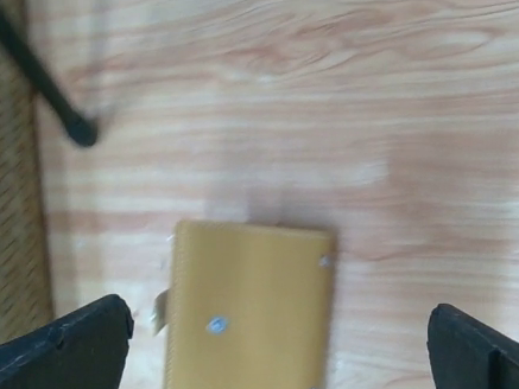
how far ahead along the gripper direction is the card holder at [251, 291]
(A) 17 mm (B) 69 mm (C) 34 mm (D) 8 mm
B
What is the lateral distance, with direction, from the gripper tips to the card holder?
left by 18 mm
